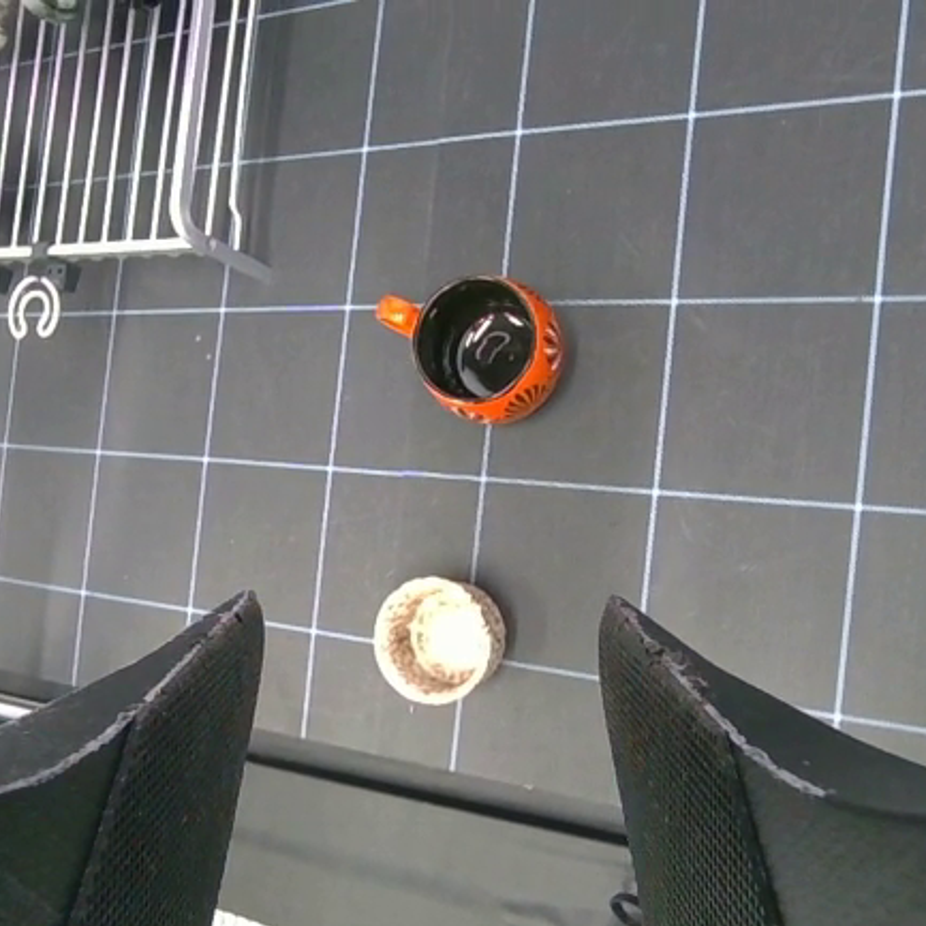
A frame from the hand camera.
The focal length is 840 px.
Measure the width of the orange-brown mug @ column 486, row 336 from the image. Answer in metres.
It measures about 0.078m.
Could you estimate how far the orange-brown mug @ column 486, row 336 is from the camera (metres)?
Its depth is about 0.493m.
